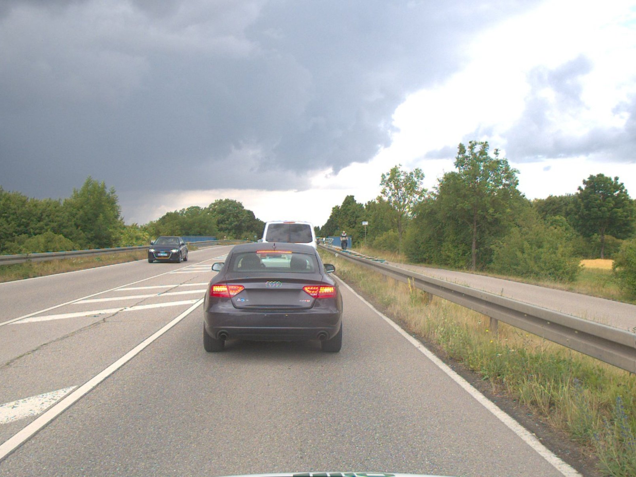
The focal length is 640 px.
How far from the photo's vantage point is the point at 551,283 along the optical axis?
68.4ft

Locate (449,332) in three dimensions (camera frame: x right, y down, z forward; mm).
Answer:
(1843, 1251, 9039)

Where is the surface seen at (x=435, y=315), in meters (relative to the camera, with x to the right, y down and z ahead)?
(1.94, 1.22, 10.62)

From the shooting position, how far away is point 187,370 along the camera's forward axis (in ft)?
23.8

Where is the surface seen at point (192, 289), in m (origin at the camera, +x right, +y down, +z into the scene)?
(-3.59, 1.38, 18.33)

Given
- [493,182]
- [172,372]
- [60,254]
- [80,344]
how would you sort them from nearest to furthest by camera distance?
[172,372] → [80,344] → [60,254] → [493,182]

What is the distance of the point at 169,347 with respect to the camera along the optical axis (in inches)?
348

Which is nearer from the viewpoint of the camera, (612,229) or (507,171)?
(507,171)

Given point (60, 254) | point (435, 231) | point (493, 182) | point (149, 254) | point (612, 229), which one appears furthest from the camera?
point (612, 229)

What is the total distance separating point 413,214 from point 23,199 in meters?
25.2

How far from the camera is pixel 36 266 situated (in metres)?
24.7

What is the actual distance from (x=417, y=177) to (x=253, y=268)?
38462 mm

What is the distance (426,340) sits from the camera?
9.41 meters

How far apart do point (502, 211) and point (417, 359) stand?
24648 mm

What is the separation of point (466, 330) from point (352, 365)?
6.74 ft

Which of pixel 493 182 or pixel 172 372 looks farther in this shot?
pixel 493 182

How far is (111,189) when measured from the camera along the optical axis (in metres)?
44.6

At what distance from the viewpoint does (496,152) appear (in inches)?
1233

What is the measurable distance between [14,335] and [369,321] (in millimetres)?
5851

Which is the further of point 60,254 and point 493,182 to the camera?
point 493,182

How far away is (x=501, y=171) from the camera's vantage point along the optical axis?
98.9ft

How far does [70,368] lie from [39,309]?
6.49m

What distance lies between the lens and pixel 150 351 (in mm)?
8370
